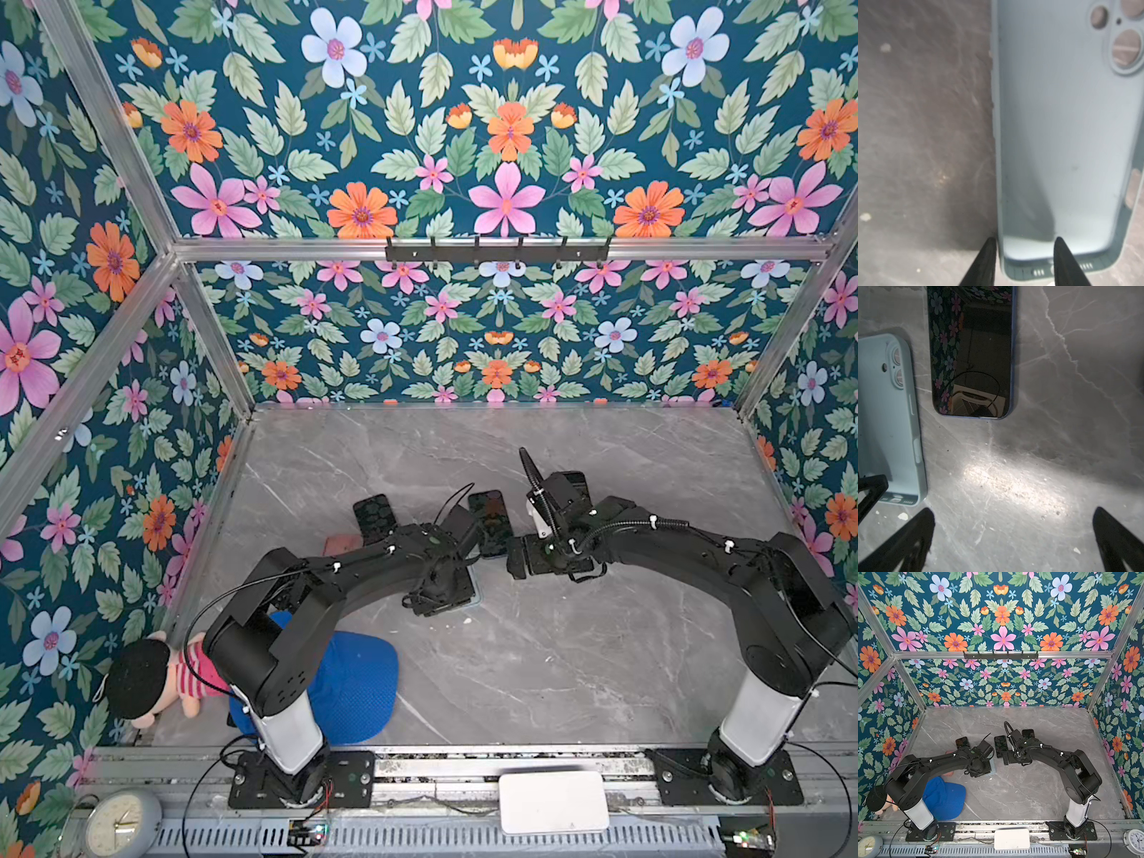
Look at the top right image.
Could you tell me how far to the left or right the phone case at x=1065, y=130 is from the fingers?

2.1 centimeters right

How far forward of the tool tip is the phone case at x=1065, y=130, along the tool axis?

1.8 centimeters

